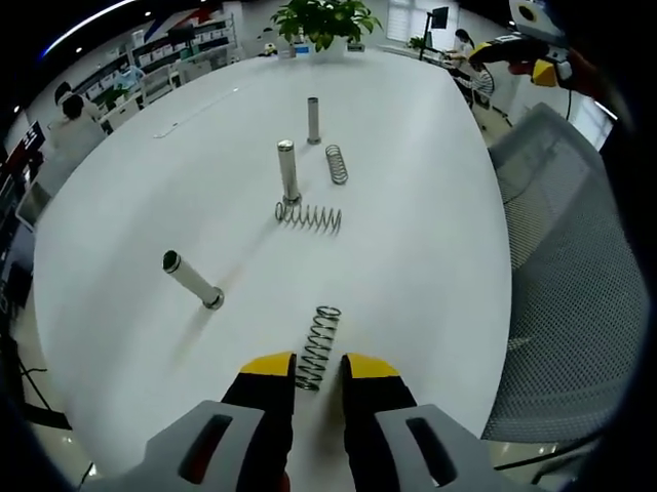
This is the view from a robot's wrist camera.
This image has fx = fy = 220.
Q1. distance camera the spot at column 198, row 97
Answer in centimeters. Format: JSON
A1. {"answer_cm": 41.9}

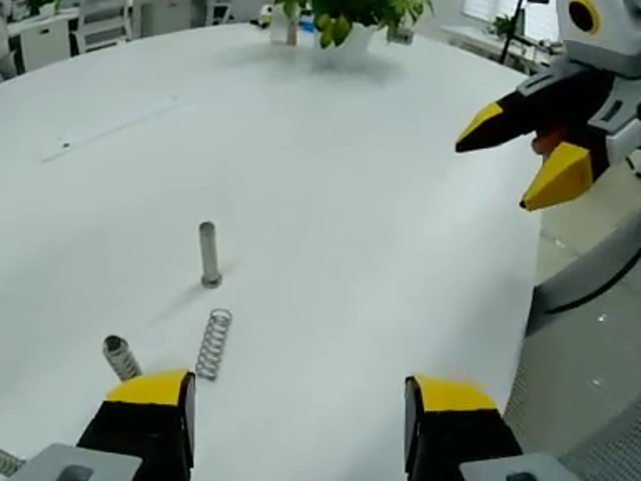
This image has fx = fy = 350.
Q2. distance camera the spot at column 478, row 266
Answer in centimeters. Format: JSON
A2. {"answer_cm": 33.3}

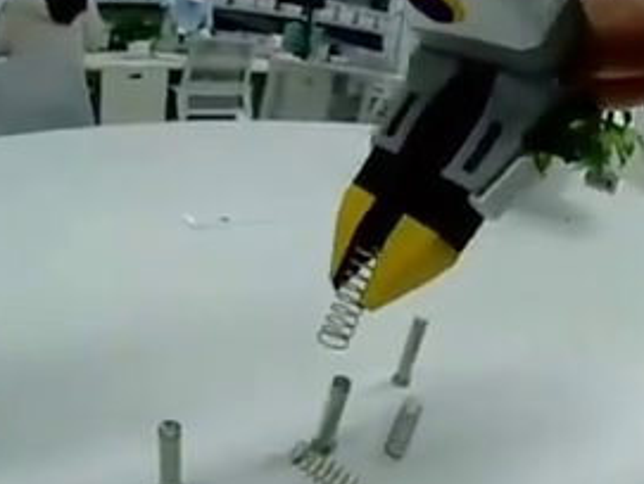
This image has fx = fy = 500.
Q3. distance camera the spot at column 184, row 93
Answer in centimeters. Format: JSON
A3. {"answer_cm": 297.0}

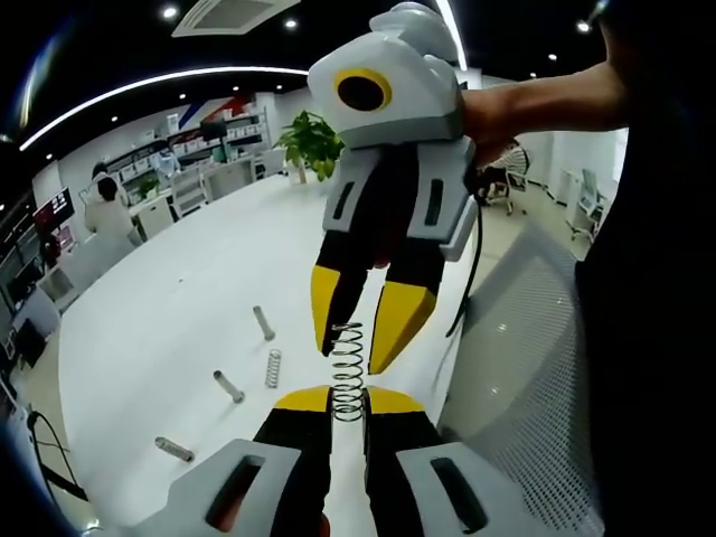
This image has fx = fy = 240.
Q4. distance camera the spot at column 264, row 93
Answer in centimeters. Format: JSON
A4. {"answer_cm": 494.1}

